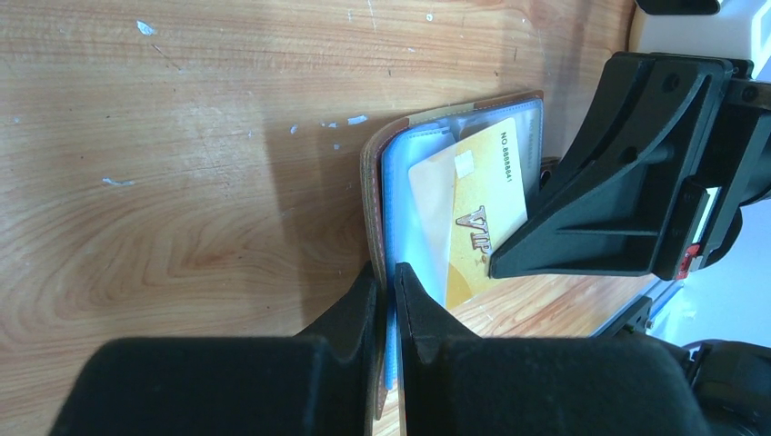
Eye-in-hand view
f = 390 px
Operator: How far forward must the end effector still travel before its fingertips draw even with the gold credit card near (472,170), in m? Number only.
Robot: 0.05
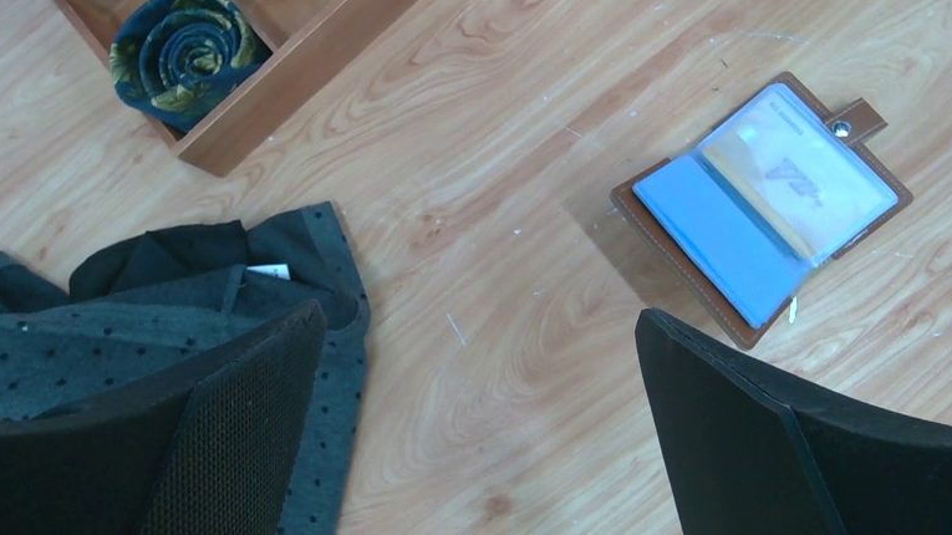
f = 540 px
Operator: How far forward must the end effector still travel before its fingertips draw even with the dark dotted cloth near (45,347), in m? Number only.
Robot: 0.06
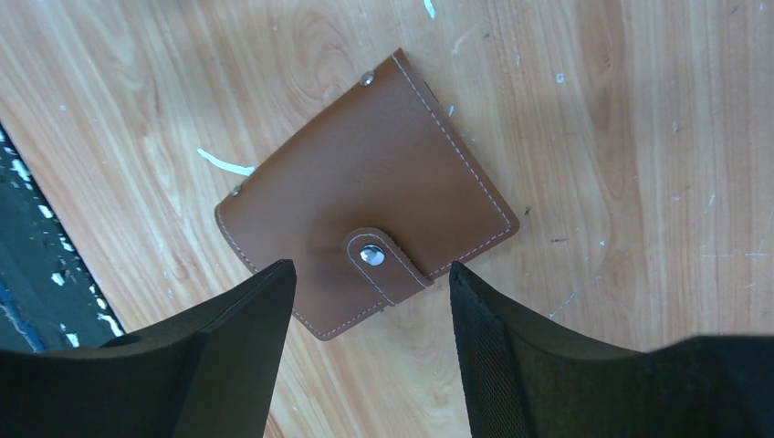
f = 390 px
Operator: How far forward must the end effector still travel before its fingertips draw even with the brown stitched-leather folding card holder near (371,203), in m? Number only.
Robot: 0.02
